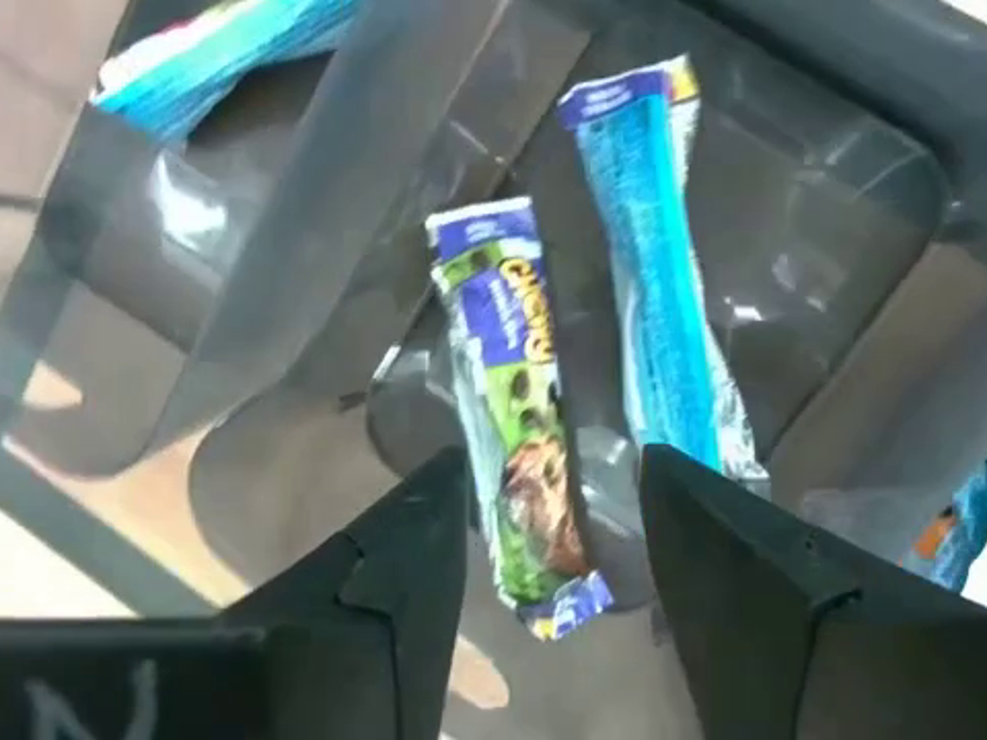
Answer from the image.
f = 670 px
1. Starting at the blue bar seen at column 661, row 268 in the picture, would you move down or up to reach the green multicoloured bar seen at column 519, row 463?
down
2. Quick check: is the end effector to the right of the blue bar seen at column 661, row 268? Write 1 for yes and 0 for no.
0
